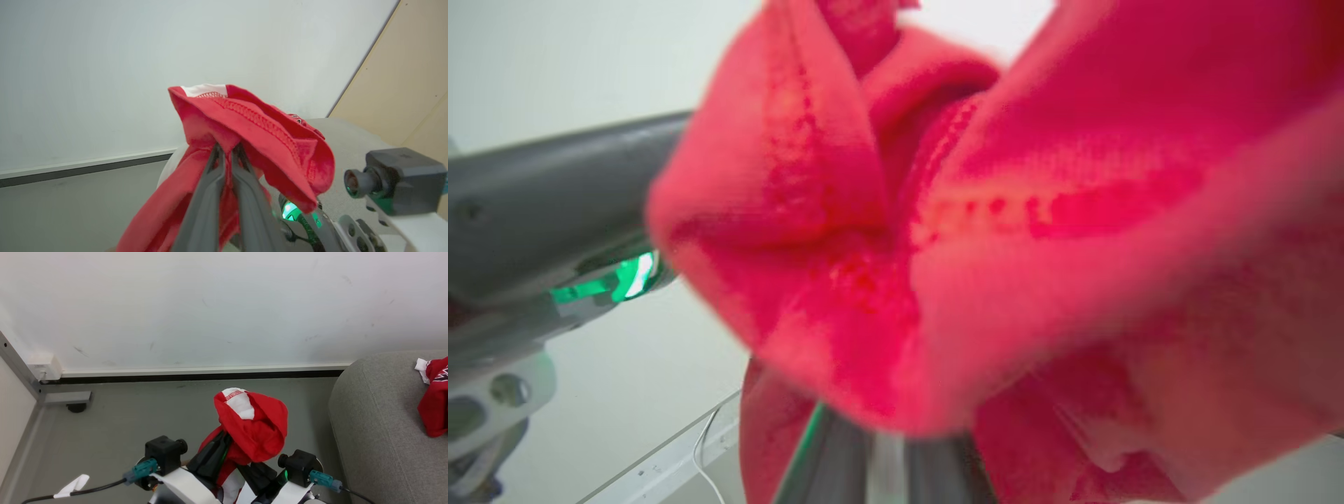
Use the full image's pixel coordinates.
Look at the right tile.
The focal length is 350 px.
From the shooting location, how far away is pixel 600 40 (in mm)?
481

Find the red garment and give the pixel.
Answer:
[938, 231]

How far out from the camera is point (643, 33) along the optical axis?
50.3 cm

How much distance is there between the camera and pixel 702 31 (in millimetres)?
532
